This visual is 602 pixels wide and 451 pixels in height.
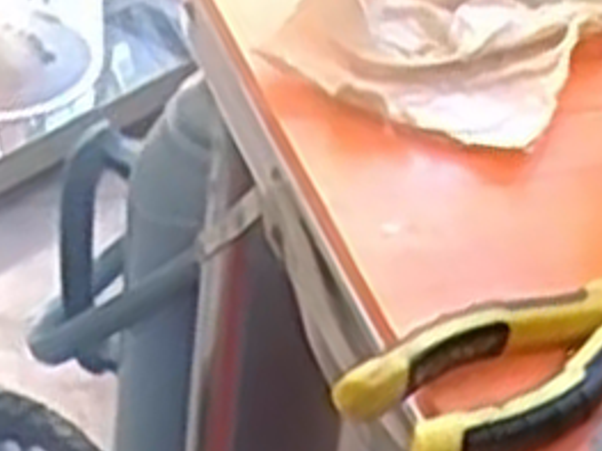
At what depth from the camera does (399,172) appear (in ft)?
2.006

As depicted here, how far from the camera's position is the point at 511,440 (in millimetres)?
492

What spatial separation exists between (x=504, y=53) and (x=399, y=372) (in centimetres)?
20.6

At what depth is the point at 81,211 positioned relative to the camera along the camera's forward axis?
1024 millimetres

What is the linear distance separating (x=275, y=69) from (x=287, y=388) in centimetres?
39.5

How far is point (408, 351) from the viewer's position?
19.73 inches

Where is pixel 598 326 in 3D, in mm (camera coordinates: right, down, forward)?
(93, 31, 525)

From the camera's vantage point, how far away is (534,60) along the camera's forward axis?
661mm

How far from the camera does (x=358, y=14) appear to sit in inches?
25.60

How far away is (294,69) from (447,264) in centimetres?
11.4

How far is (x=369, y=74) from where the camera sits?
63.9cm

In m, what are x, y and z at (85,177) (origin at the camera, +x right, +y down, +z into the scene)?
(-0.129, -0.029, 1.017)

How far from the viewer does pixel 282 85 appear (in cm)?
64.5

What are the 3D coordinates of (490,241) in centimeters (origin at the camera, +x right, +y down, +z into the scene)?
(6.6, 0.6, 58.3)

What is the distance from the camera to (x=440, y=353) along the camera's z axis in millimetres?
512

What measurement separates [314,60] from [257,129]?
4.0 cm

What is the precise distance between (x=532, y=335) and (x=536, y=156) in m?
0.112

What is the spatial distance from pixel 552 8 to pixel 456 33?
4.4 centimetres
